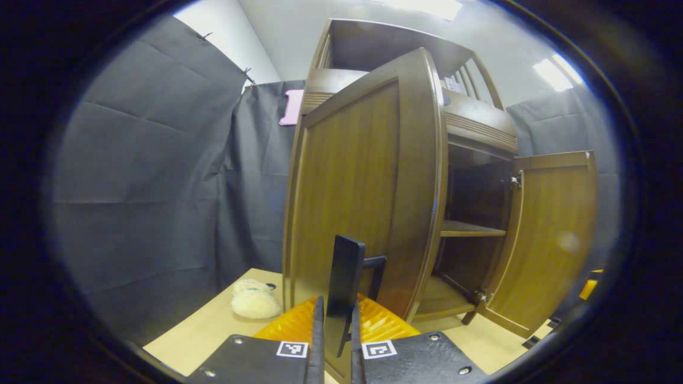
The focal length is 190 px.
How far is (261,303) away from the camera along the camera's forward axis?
1.569ft

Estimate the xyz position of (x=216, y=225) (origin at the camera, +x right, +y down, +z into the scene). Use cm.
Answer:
(-87.0, 26.3, 110.2)

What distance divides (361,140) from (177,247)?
1133 mm

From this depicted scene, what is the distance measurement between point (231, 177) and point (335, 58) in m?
1.137

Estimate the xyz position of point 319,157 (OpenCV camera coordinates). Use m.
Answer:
(-0.038, -0.070, 0.331)

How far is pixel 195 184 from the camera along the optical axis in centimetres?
91.5

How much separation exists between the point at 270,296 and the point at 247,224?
816 millimetres

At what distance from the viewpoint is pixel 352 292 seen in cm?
11.2

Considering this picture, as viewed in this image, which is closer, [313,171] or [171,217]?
[313,171]

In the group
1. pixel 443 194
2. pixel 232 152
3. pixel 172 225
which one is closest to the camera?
pixel 443 194

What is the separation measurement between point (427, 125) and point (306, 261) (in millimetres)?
321

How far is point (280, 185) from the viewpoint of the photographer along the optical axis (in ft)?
4.235

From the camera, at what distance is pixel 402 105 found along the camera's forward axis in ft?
0.557

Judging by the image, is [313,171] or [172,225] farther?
[172,225]

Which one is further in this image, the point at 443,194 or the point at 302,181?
the point at 302,181

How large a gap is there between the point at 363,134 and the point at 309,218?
0.196 metres

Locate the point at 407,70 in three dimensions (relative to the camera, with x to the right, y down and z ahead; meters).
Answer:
(0.075, -0.151, 0.160)

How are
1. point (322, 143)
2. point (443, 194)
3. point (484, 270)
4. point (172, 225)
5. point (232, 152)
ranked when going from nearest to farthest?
point (443, 194)
point (322, 143)
point (484, 270)
point (172, 225)
point (232, 152)

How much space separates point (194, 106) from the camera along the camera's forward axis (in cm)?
82.1

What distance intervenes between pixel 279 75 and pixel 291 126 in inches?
80.64

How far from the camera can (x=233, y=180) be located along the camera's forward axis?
1237mm

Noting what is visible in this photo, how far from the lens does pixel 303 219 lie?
35.9 centimetres

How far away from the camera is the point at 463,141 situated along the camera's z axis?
0.402 meters
